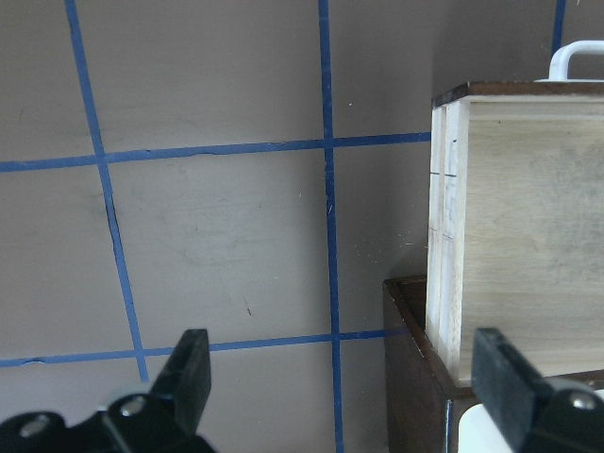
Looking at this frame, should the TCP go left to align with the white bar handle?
No.
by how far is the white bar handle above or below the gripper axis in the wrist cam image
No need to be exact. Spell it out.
Thirteen centimetres up.
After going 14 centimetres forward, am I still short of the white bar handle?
Yes.
